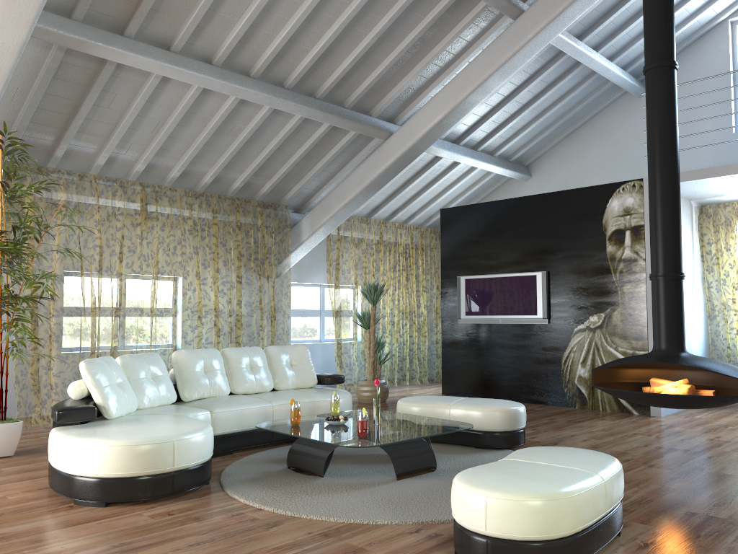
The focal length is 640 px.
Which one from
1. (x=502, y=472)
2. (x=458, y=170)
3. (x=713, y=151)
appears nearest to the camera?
(x=502, y=472)

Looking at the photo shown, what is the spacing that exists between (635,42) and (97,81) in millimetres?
6270

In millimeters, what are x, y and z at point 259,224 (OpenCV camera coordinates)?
(-2204, -1048, 12817)

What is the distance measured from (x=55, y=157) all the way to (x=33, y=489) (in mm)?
3636

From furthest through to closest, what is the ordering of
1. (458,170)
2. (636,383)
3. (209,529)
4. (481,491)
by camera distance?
(458,170) > (636,383) > (209,529) > (481,491)

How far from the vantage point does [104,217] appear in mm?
10992

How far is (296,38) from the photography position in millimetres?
6108

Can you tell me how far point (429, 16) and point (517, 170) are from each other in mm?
3801

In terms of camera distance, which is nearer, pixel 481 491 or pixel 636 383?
pixel 481 491

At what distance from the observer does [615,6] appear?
7262mm

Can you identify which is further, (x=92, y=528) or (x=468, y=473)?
(x=92, y=528)

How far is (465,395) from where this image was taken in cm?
862

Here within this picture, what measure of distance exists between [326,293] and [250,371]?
4706 millimetres

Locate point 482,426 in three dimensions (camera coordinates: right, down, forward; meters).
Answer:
(0.90, 1.19, 5.09)

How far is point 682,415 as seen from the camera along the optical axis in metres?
6.97

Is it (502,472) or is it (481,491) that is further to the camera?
(502,472)

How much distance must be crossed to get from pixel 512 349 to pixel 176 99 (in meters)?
4.95

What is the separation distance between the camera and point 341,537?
308cm

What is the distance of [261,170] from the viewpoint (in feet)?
25.8

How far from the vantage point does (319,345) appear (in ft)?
32.7

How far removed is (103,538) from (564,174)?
823 cm

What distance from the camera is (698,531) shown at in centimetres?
316

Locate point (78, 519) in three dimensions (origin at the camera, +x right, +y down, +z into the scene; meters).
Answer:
(-1.53, 1.28, 3.37)
